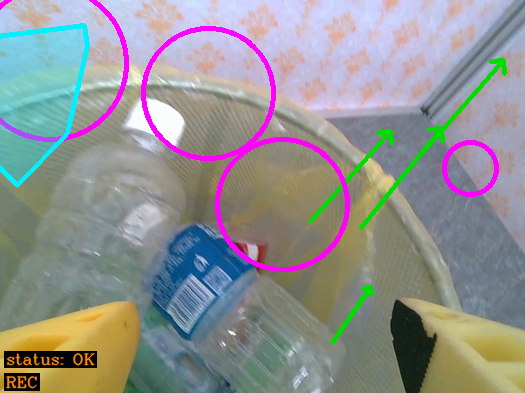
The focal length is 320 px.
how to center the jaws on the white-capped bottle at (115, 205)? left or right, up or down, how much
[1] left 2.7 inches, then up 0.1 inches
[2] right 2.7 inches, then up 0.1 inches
1
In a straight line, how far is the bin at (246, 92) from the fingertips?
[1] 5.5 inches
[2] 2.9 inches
1
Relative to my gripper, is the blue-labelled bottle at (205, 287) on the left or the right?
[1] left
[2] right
1
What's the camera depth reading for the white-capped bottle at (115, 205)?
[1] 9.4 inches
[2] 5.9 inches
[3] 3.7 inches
2
